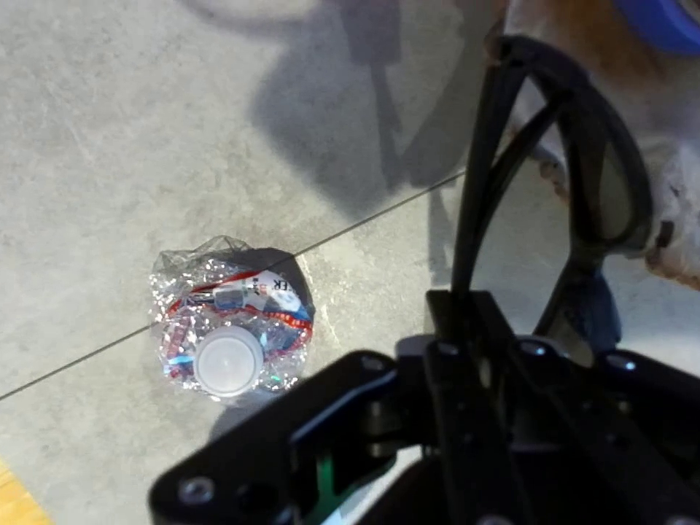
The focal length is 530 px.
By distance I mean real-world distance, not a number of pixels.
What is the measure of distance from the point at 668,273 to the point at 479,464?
0.602 feet

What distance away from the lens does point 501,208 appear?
0.872 ft

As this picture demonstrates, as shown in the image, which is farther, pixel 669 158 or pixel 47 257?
pixel 47 257

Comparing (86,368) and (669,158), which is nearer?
(669,158)

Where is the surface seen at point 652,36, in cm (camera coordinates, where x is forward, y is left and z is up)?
(22.2, -12.7, 9.5)

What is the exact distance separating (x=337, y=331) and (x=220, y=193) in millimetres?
91

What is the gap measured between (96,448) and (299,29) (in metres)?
0.238

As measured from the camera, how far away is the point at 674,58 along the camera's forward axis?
0.236 meters

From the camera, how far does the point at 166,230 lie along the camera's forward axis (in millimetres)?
260

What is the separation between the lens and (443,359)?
0.122 m

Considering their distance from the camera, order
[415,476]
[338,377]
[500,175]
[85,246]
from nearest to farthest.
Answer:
[415,476] < [338,377] < [500,175] < [85,246]

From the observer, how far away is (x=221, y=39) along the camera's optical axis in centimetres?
24.1

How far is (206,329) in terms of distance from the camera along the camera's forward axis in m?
0.248

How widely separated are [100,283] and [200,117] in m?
0.096

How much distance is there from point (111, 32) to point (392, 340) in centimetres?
19.6

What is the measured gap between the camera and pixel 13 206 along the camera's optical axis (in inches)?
10.01

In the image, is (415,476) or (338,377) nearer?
(415,476)

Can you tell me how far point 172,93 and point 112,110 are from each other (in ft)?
0.092

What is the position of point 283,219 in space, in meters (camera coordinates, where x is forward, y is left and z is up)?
(0.261, 0.032, 0.021)

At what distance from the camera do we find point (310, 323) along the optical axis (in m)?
0.261

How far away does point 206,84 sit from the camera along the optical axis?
0.245 meters

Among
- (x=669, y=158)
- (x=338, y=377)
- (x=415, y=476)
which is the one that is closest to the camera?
(x=415, y=476)

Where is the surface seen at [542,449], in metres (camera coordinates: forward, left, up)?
(0.097, -0.035, -0.034)
